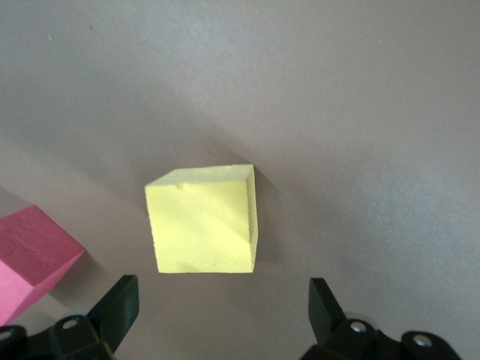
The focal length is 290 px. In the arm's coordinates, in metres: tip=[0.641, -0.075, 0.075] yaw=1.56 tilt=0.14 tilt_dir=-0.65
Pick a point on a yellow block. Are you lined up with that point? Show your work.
Yellow block: pixel (202, 208)
Spot straight below the gripper: (228, 274)
Gap right in the image ≈ -0.014 m
Gap up in the image ≈ 0.044 m
Image right, in the arm's axes = (cos(yaw), sin(yaw)) = (cos(1.56), sin(1.56)) = (0.011, 1.000)
Image up, in the arm's axes = (-sin(yaw), cos(yaw)) = (-1.000, 0.011)
Move = gap right × image right + gap up × image up = -0.014 × (0.011, 1.000) + 0.044 × (-1.000, 0.011) = (-0.044, -0.014) m
Target = tip + move = (0.641, -0.075) + (-0.044, -0.014) = (0.597, -0.089) m
Distance to move = √((-0.044)² + (-0.014)²) = 0.046 m
Lined up (within 0.02 m)? 0.046 ≥ 0.02, so no
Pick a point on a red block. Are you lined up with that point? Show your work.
Red block: pixel (39, 251)
Spot straight below the gripper: (228, 274)
Gap right in the image ≈ -0.152 m
Gap up in the image ≈ -0.001 m
Image right, in the arm's axes = (cos(yaw), sin(yaw)) = (cos(1.56), sin(1.56)) = (0.011, 1.000)
Image up, in the arm's axes = (-sin(yaw), cos(yaw)) = (-1.000, 0.011)
Move = gap right × image right + gap up × image up = -0.152 × (0.011, 1.000) + (-0.001) × (-1.000, 0.011) = (-0.001, -0.152) m
Target = tip + move = (0.641, -0.075) + (-0.001, -0.152) = (0.640, -0.227) m
Distance to move = √((-0.001)² + (-0.152)²) = 0.152 m
Lined up (within 0.02 m)? 0.152 ≥ 0.02, so no
